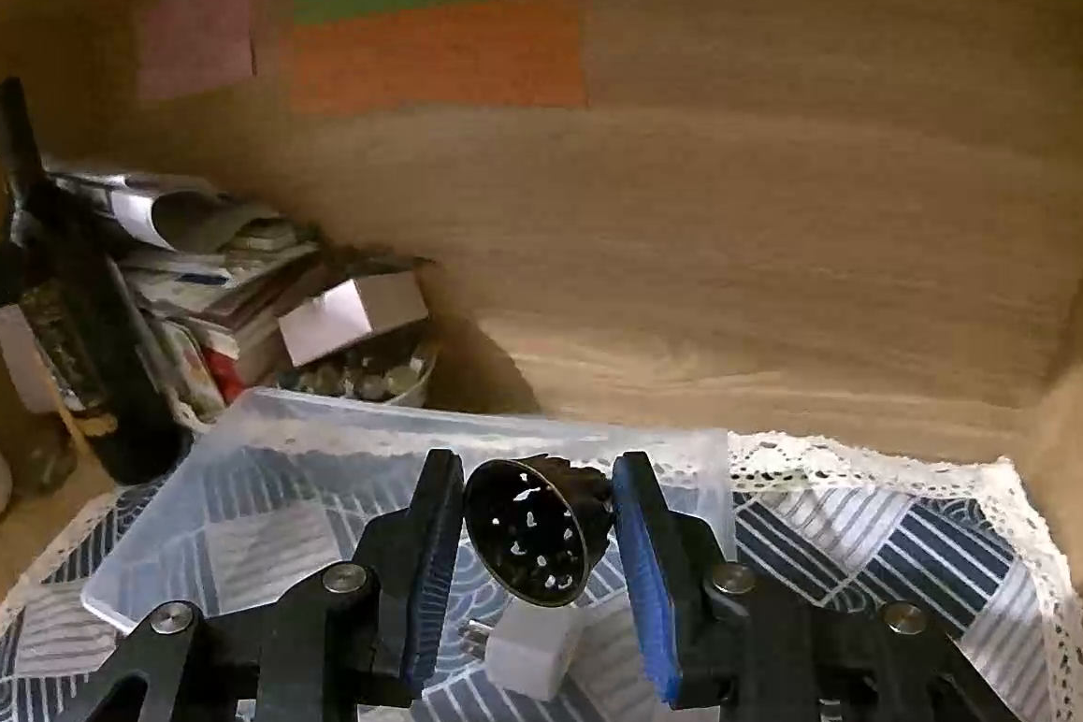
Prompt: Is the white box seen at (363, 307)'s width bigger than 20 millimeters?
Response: Yes.

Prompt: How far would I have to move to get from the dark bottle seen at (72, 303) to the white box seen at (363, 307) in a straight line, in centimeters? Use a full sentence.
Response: The white box seen at (363, 307) lies at a distance from the dark bottle seen at (72, 303) of about 19.5 centimeters.

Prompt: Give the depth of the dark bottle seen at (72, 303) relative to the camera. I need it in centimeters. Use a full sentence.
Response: The dark bottle seen at (72, 303) is at a depth of 27.3 centimeters.

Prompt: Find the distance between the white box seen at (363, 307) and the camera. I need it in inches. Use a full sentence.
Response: The depth of the white box seen at (363, 307) is 12.9 inches.

